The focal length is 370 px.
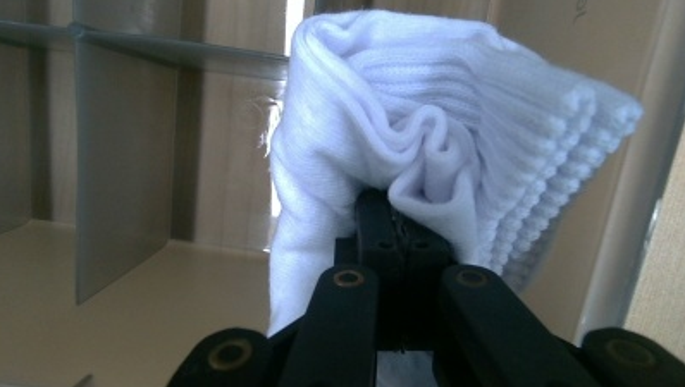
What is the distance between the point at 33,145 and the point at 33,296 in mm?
72

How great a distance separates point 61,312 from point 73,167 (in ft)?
0.232

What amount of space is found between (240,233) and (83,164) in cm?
6.2

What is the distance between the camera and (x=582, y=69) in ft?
0.224

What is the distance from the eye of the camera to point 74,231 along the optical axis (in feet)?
0.492

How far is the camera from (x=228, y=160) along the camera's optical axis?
0.472ft

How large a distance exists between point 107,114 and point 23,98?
0.223 feet

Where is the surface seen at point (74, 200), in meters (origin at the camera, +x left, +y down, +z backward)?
(0.108, 0.003, -0.150)

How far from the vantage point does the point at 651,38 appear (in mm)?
62

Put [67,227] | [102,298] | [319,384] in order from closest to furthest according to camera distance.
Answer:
1. [319,384]
2. [102,298]
3. [67,227]

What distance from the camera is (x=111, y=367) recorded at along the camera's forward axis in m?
0.084

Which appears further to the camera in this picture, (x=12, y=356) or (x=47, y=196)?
(x=47, y=196)

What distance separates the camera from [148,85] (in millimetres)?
120

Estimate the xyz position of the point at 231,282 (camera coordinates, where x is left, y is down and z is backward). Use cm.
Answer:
(3.8, 3.1, -12.9)

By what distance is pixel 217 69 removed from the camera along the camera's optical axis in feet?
0.428

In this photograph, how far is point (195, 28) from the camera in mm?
135

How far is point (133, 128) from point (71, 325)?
58 mm

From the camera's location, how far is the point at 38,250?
13.2 cm

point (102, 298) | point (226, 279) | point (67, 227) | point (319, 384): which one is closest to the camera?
point (319, 384)

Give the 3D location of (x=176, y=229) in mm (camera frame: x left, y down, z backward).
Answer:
(67, 15, -150)

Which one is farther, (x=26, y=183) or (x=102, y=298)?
(x=26, y=183)

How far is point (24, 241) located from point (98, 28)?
0.090 m
